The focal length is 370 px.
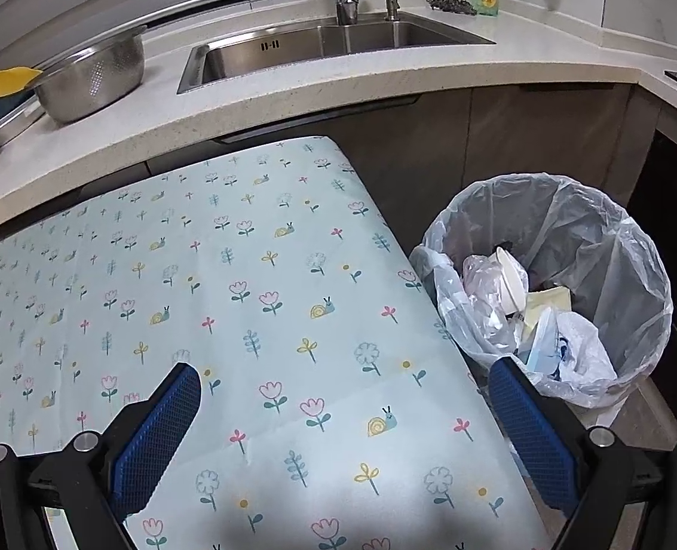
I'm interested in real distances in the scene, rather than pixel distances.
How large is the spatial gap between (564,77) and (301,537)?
29.46 inches

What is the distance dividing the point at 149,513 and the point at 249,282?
19.7 cm

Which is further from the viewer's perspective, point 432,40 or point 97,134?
point 432,40

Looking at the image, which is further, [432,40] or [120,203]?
[432,40]

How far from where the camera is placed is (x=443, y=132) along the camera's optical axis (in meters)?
0.55

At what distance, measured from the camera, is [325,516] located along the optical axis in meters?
0.17

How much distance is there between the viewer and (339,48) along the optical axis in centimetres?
80.5

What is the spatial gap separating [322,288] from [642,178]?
0.90 m

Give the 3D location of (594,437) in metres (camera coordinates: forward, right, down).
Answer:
(0.065, 0.060, 0.039)

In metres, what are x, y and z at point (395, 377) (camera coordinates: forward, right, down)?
(0.230, 0.037, 0.066)

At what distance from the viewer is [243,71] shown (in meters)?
0.80

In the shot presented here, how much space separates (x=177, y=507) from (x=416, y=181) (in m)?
0.58

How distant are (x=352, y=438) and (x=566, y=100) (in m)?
0.72

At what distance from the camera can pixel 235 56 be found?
2.515ft

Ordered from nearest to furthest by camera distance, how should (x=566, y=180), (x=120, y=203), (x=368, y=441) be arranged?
1. (x=368, y=441)
2. (x=566, y=180)
3. (x=120, y=203)

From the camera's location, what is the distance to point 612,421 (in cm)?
27.9

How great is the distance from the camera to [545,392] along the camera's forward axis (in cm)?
21.4

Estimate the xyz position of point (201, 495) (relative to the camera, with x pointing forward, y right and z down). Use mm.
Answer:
(186, -84, 137)

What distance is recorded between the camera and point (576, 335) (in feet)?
1.03

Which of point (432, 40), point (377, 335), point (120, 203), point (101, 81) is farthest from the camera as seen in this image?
point (432, 40)

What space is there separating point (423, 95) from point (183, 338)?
0.46 meters

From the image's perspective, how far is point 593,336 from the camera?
30.2cm
